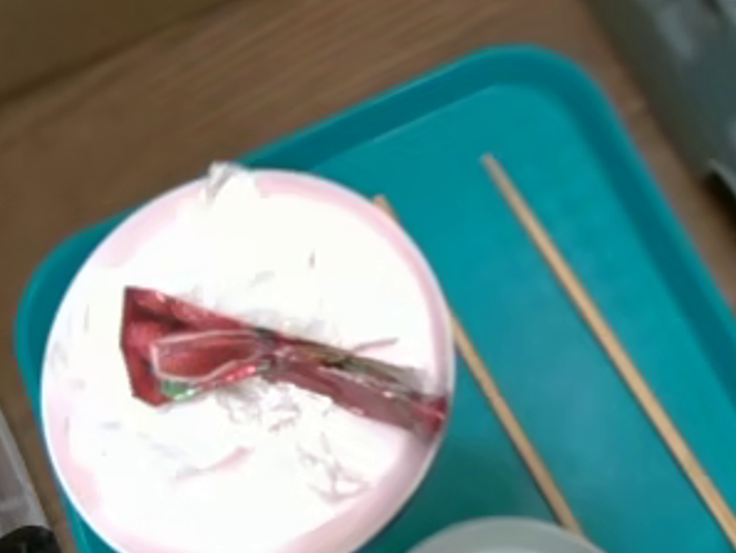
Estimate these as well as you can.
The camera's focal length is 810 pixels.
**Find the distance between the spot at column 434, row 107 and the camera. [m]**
0.405m

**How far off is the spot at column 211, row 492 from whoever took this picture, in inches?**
14.5in

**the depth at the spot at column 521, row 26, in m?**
0.416m

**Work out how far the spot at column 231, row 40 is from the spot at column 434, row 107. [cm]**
11.9cm

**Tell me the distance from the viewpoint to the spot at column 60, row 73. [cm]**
45.1cm

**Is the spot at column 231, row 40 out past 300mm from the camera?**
yes

